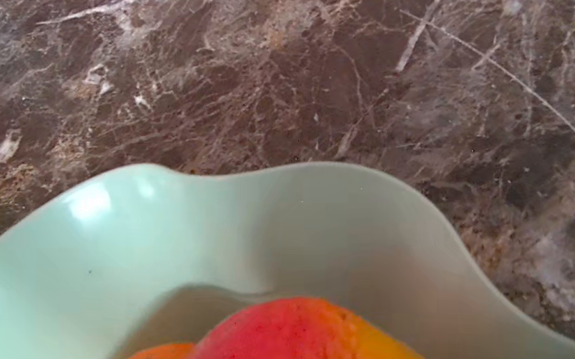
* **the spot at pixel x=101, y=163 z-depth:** 23.3 centimeters.
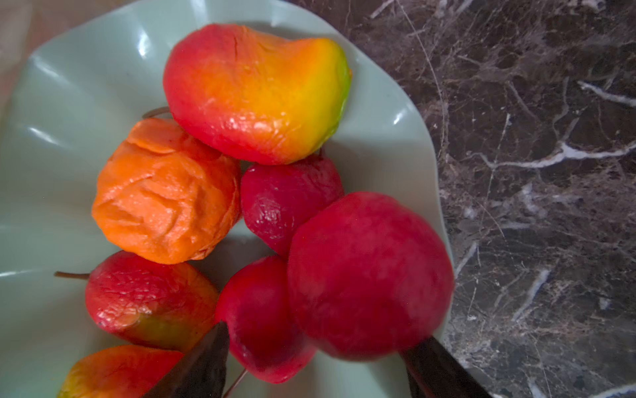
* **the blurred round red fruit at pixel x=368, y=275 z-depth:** 7.3 centimeters.
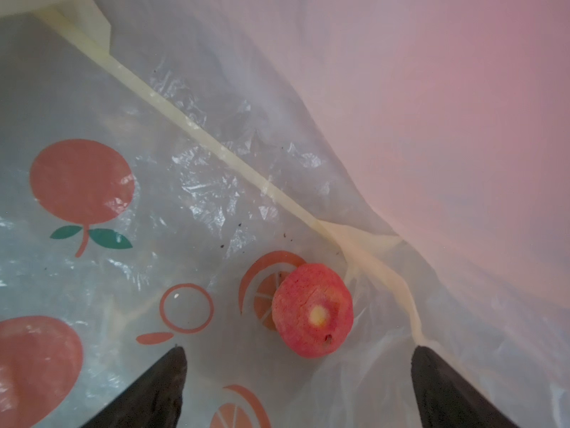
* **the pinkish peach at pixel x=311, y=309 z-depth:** 16.6 centimeters.
